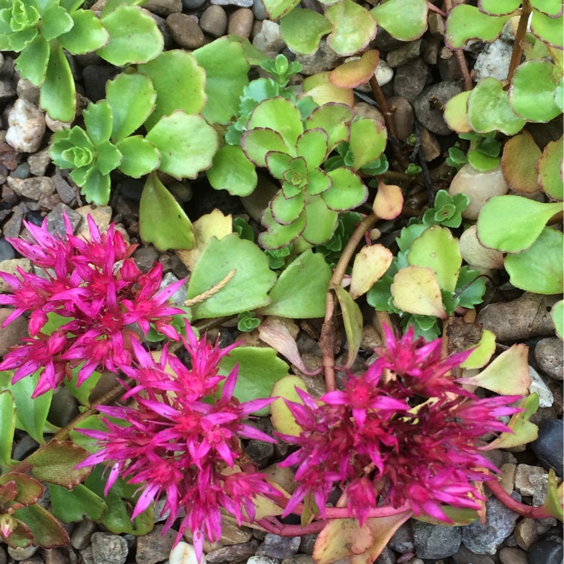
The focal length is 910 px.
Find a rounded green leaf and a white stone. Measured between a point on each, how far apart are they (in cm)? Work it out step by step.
Rounded green leaf: at (238, 286), depth ≈ 20.2 cm
White stone: at (25, 127), depth ≈ 21.6 cm
Difference across the image ≈ 6.3 cm
Depth difference = 21.6 − 20.2 = 1.4 cm
Total distance = √(difference across the image² + depth difference²) = √(6.3² + 1.4²) = 6.5 cm
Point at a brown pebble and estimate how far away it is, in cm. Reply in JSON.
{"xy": [185, 31], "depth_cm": 21.7}
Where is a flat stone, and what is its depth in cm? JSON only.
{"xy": [435, 540], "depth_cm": 19.4}
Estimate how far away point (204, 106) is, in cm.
20.8
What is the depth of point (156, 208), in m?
0.209
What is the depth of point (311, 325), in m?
0.214
